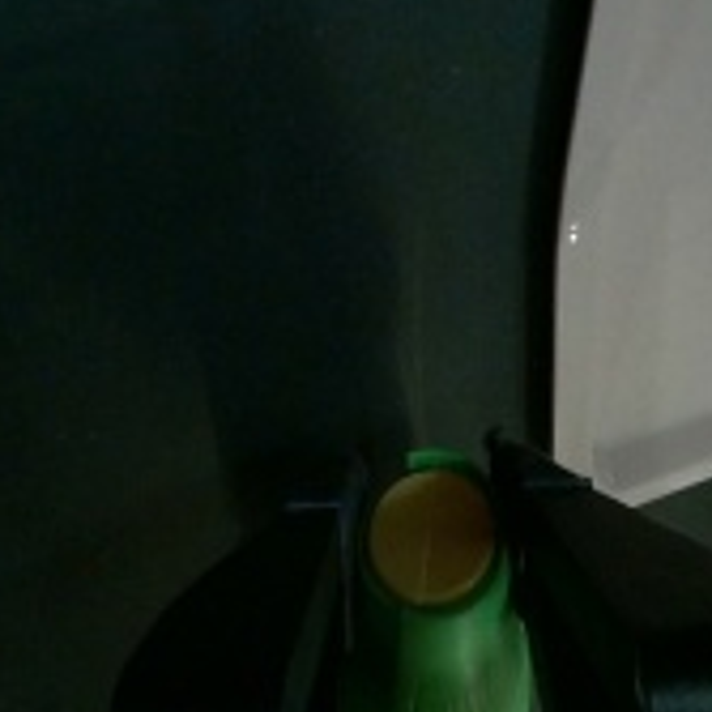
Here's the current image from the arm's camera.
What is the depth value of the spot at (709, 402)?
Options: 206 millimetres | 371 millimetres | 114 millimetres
206 millimetres
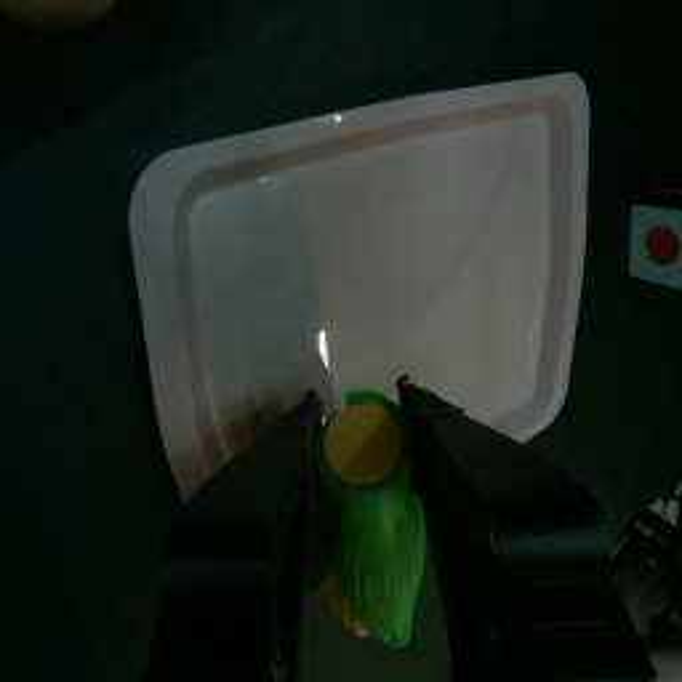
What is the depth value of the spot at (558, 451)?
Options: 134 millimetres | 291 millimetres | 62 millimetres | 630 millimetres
291 millimetres
